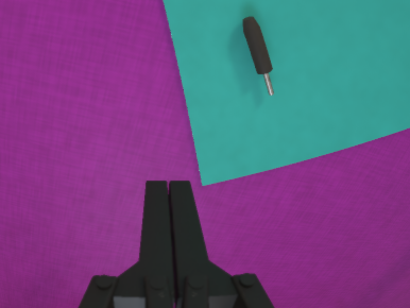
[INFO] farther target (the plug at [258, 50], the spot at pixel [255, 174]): The spot at pixel [255, 174]
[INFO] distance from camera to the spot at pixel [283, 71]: 21.3 cm
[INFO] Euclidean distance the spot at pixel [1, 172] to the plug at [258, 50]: 20.6 cm
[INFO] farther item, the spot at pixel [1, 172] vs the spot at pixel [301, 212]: The spot at pixel [301, 212]
